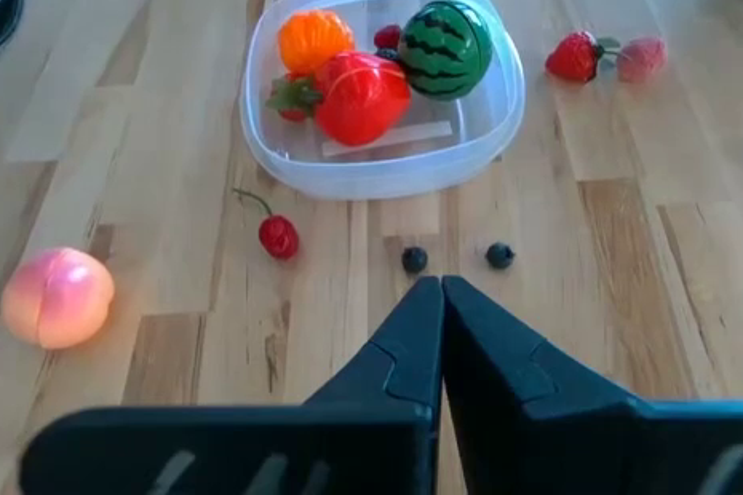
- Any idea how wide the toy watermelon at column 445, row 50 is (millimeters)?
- Around 59 mm, I'd say.
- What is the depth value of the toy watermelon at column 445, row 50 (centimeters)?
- Roughly 31.6 cm from the viewpoint.
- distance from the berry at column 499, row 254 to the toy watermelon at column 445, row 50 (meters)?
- The distance is about 0.128 m.
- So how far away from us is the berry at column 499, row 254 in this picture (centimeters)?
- I'd estimate 29.8 cm.
